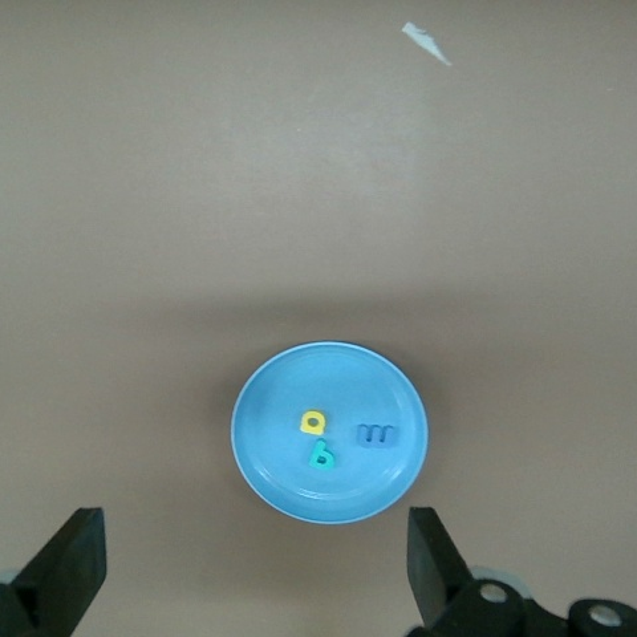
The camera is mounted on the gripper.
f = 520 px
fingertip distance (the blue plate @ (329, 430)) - 38.0cm
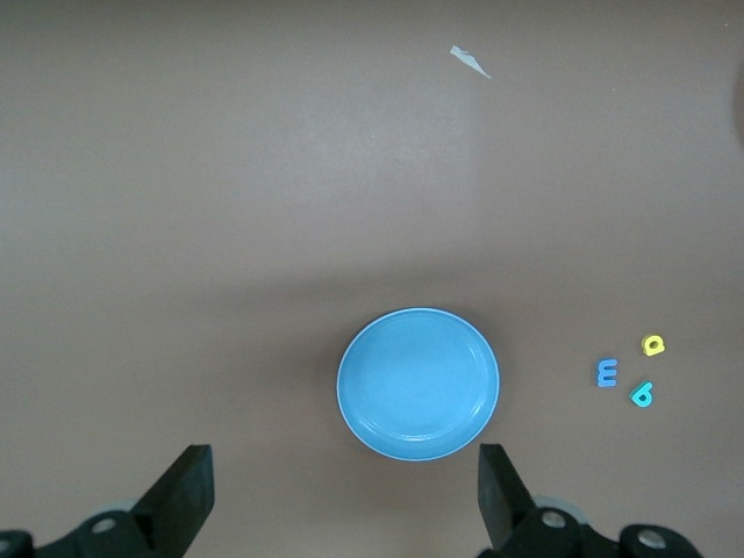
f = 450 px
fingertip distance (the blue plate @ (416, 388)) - 41.2cm
